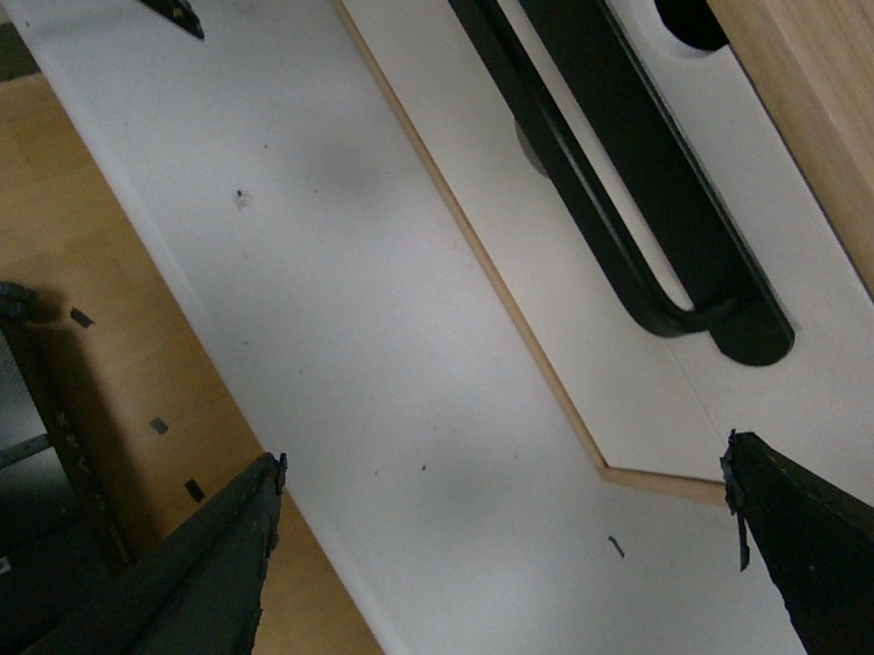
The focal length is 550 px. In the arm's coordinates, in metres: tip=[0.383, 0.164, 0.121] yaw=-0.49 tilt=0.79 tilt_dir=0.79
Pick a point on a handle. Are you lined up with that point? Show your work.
Handle: pixel (739, 300)
Where the gripper would land if it went straight down: (340, 455)
Gap right in the picture ≈ 0.094 m
Gap up in the picture ≈ 0.047 m
Picture right, in the arm's axes = (cos(yaw), sin(yaw)) = (cos(-0.49), sin(-0.49)) = (0.882, -0.471)
Picture up, in the arm's axes = (-sin(yaw), cos(yaw)) = (0.471, 0.882)
Move = gap right × picture right + gap up × picture up = 0.094 × (0.882, -0.471) + 0.047 × (0.471, 0.882) = (0.105, -0.003) m
New position = tip + move = (0.383, 0.164) + (0.105, -0.003) = (0.488, 0.161) m
Distance to move = √(0.105² + (-0.003)²) = 0.105 m
Lined up (within 0.02 m)? 0.105 ≥ 0.02, so no
